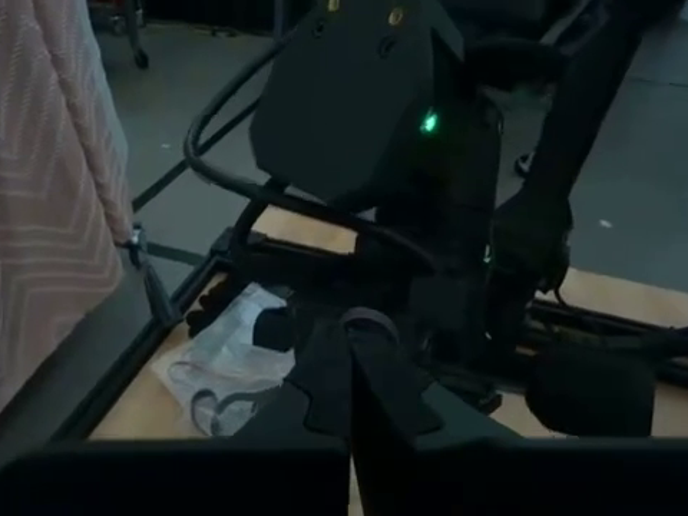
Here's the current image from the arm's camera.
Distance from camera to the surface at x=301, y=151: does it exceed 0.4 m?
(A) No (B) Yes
(A) No
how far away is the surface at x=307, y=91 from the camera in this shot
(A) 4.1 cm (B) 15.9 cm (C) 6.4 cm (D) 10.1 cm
(B) 15.9 cm
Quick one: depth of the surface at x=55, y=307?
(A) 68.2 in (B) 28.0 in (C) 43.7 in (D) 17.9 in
(C) 43.7 in
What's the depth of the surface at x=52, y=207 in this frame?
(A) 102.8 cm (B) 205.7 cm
(A) 102.8 cm
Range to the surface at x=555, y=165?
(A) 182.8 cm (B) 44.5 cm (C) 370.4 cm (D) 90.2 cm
(B) 44.5 cm
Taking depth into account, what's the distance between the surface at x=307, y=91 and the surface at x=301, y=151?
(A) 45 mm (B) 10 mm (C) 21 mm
(C) 21 mm
